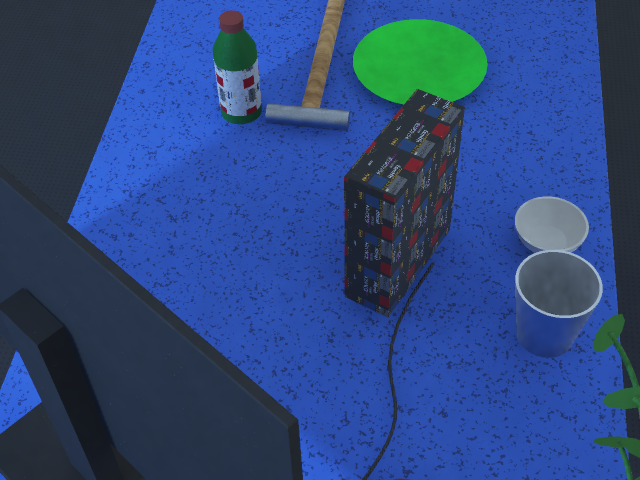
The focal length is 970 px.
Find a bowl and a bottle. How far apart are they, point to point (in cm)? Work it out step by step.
Bowl: pixel (551, 224), depth ~ 117.3 cm
Bottle: pixel (237, 70), depth ~ 123.5 cm
Gap across the image ~ 43.3 cm
Depth gap = 123.5 - 117.3 = 6.2 cm
Straight-line distance = sqrt(gap across the image**2 + depth gap**2) = sqrt(43.3**2 + 6.2**2) = 43.7 cm
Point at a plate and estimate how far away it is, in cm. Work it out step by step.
Location: (419, 60)
Edge pixels: (353, 65), (486, 57)
Size in pixels = sqrt((486 - 353)**2 + (65 - 57)**2) = 133 px
True size ~ 18.7 cm
Depth = focal length * true size / size in pixels = 970 * 18.7 / 133 = 136.4 cm
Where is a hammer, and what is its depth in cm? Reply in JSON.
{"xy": [316, 84], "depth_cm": 131.7}
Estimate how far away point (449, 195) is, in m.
1.112
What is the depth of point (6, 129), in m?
2.424
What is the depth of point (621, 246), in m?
2.138
